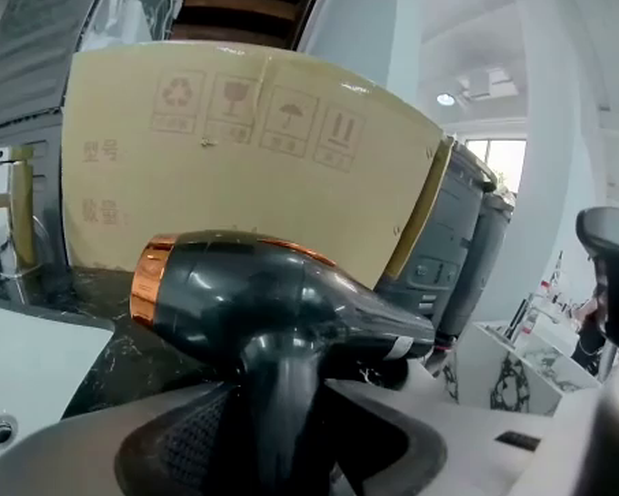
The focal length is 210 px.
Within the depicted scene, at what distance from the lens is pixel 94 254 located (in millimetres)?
204

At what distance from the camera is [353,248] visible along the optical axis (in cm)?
30.9

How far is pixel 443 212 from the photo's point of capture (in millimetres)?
753

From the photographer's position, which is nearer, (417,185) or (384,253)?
(417,185)

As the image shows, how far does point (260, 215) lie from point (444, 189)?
76.5 cm

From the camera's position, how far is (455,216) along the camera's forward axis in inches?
30.86

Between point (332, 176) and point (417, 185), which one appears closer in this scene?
point (332, 176)

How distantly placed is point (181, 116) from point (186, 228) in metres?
0.13

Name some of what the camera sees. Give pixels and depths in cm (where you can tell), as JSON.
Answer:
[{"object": "hair dryer", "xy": [256, 294], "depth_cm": 9.0}, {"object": "dark strip", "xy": [148, 372]}]

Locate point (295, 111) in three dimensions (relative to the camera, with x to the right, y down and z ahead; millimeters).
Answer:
(-12, -150, 210)

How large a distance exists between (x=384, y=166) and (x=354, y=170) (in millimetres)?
45

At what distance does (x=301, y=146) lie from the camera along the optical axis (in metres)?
0.23

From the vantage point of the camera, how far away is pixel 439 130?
270mm

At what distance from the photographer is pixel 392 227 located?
0.32 meters

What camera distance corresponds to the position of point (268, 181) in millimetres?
234

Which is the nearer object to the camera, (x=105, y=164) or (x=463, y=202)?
(x=105, y=164)

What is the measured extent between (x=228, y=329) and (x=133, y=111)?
0.843 feet

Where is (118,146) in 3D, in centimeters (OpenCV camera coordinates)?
(-21.0, -12.6, 17.0)
